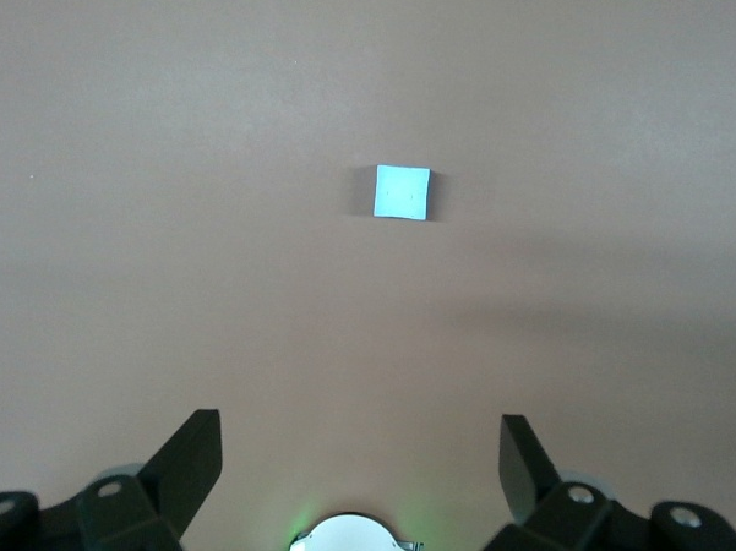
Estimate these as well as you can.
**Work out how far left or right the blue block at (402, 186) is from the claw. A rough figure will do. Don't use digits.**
Right: twenty-three millimetres

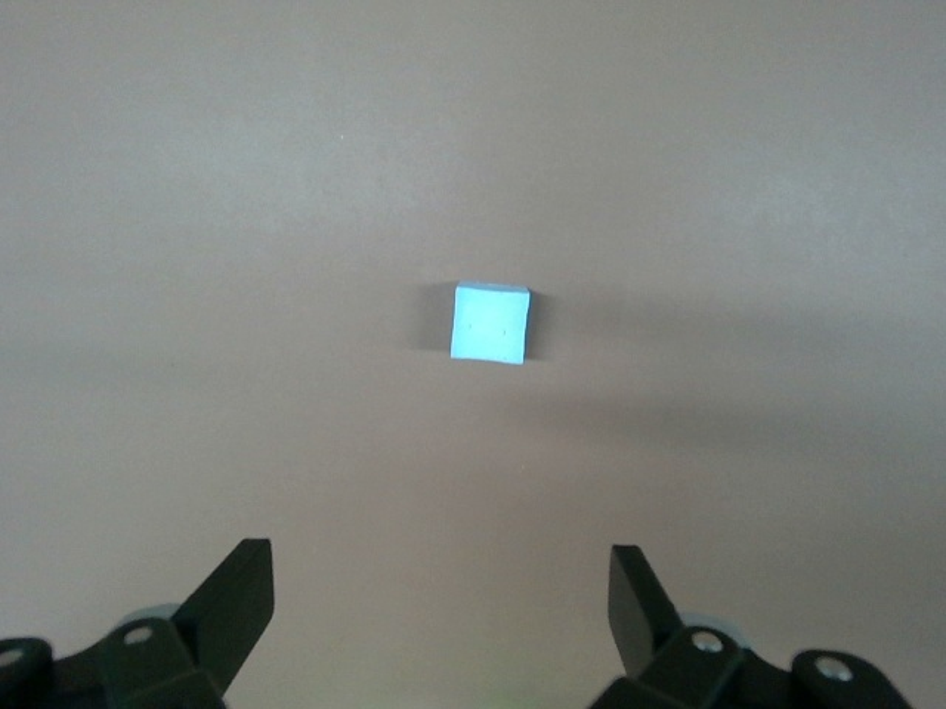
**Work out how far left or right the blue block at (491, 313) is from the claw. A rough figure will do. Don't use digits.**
Right: twenty-one millimetres

